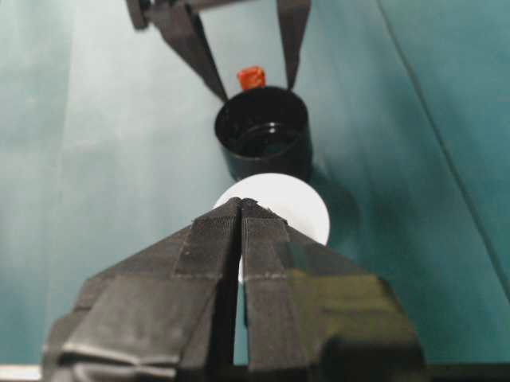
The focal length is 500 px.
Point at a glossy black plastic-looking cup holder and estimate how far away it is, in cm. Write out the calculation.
Location: (260, 126)
Endpoints: (216, 134), (309, 134)
Size in the image = 309 - 216 = 93 px
Real size ≈ 7.1 cm
Depth = focal length * real size / size in the image = 500 * 7.1 / 93 = 38.2 cm
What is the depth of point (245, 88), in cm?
41.0
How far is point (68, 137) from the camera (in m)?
0.494
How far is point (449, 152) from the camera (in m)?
0.408
